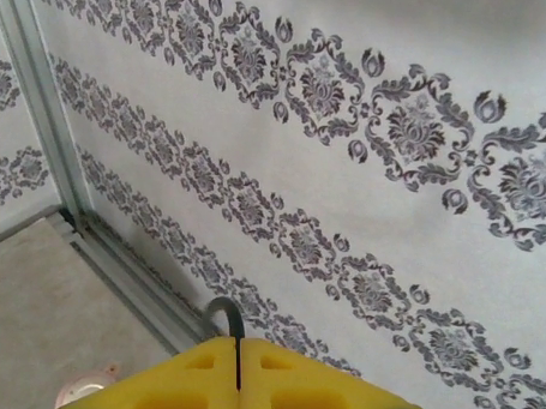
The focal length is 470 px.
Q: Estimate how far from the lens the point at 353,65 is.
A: 0.247 m.
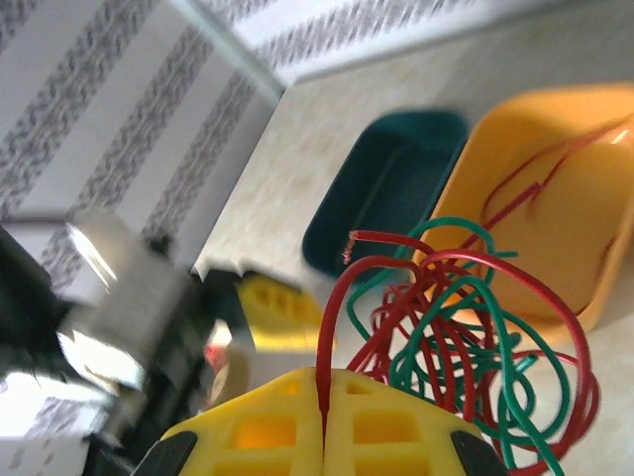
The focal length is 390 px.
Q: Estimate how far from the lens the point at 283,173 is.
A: 0.754 m.
